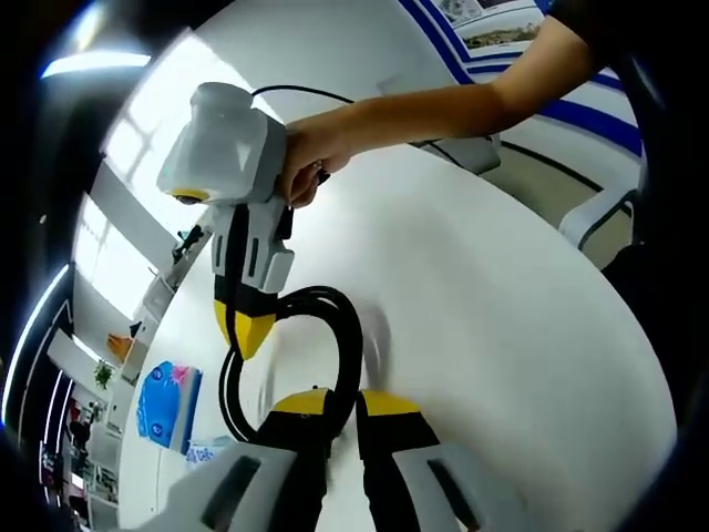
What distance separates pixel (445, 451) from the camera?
54 millimetres
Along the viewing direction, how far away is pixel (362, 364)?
155 millimetres
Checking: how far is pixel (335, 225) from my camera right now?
318 millimetres
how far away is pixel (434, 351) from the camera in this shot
132 millimetres
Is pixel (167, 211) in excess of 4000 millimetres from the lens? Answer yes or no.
no
